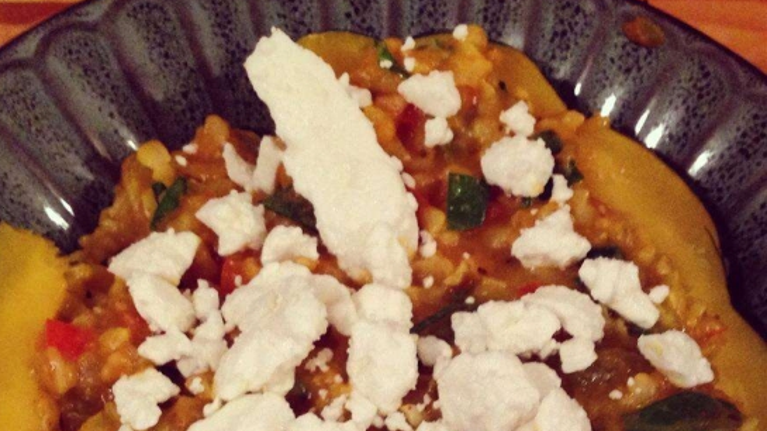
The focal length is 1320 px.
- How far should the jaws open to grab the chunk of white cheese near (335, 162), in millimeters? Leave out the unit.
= 16
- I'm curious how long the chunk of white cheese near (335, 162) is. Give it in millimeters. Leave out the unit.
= 49
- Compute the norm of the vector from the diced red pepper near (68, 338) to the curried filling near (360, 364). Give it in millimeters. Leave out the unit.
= 50
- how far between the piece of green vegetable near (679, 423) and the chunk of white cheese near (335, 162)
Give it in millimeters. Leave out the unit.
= 73
